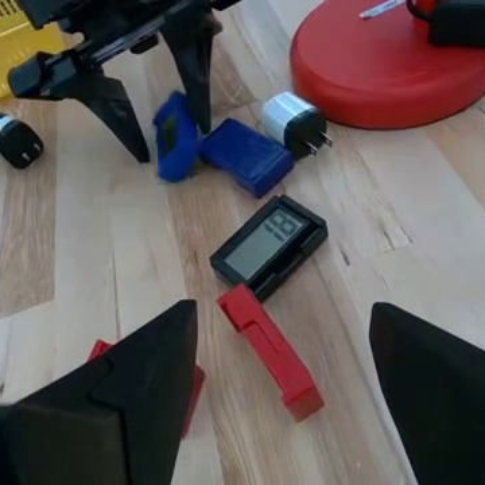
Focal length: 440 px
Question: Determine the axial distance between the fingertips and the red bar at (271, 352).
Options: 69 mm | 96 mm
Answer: 69 mm

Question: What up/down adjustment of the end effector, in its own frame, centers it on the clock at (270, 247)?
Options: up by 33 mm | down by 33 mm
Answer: down by 33 mm

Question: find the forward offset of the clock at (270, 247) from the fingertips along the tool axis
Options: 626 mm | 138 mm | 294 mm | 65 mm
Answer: 138 mm

